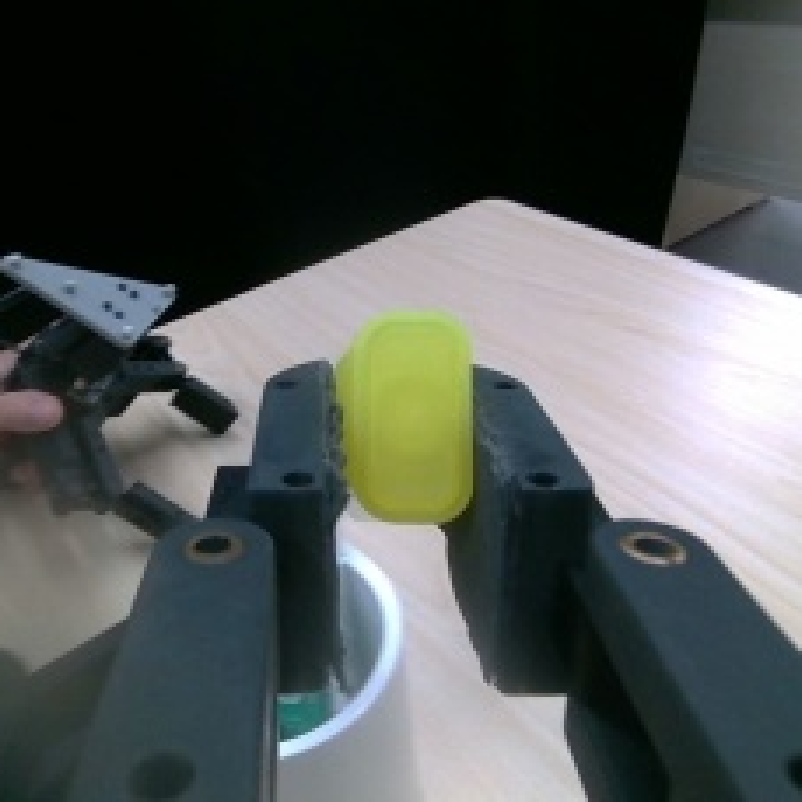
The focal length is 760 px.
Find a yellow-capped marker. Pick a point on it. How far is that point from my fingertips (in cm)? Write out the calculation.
Where the fingertips would meet: at (384, 425), depth ≈ 11.2 cm
Yellow-capped marker: at (404, 362), depth ≈ 9.4 cm
Ahead = object depth - fingertip depth = 9.4 - 11.2 = -1.8 cm
Right of the fingertips ≈ 0.1 cm
Down from the fingertips ≈ -0.9 cm
Total distance = sqrt(ahead^2 + right^2 + down^2) = sqrt((-1.8)^2 + 0.1^2 + (-0.9)^2) = 2.0 cm
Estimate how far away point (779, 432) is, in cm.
41.7
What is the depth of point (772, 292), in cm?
54.0
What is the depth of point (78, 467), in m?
0.389
